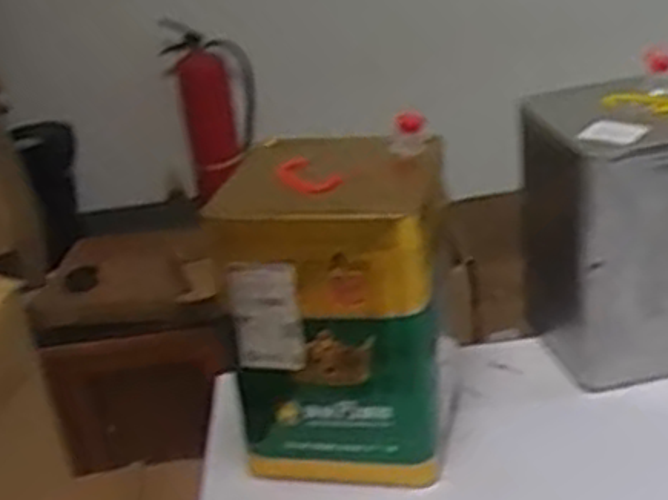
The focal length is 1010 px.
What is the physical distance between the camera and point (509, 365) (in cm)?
137.2

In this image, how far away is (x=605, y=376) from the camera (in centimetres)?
134.3

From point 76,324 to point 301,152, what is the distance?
103.1 centimetres

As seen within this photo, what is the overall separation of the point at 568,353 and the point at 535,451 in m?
0.175

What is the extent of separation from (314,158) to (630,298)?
1.476 ft

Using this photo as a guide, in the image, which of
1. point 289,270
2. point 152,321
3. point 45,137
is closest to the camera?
point 289,270

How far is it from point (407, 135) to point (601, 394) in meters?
0.445

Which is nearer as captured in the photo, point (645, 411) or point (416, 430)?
point (416, 430)

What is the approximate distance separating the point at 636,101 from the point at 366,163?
39.6 cm

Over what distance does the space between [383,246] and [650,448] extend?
46.8 cm

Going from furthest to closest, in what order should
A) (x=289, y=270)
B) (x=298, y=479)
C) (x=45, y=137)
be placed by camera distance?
(x=45, y=137), (x=298, y=479), (x=289, y=270)

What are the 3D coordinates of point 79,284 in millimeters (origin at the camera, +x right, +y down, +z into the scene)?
(-533, 73, 2119)

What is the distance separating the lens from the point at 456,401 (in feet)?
4.256

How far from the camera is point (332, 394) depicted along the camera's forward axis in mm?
1129

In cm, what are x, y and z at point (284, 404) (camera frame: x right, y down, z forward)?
(-5.6, 17.7, 115.2)

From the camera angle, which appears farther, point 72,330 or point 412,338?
point 72,330

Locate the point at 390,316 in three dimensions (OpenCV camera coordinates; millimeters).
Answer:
(61, 71, 1076)

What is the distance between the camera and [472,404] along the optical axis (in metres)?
1.311

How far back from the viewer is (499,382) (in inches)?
53.14

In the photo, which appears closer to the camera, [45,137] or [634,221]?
[634,221]

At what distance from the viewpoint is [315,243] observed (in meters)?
1.050

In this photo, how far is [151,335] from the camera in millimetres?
2001

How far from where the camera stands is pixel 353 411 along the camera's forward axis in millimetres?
1136
